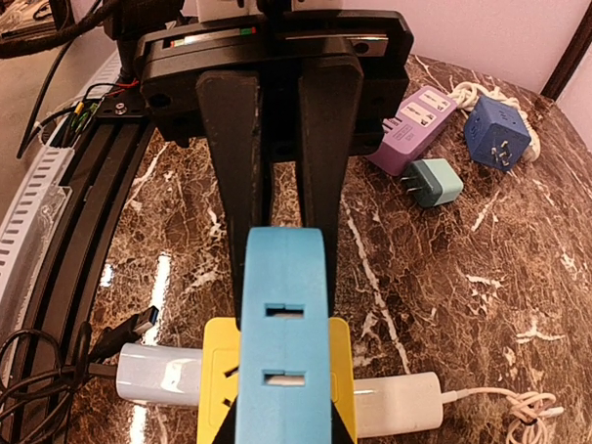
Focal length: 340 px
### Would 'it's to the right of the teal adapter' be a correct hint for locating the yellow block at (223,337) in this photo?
no

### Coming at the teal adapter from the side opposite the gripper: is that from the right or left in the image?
right

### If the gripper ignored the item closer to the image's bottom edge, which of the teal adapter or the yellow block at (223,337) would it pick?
the teal adapter

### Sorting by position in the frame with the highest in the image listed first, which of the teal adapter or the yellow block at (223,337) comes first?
the teal adapter

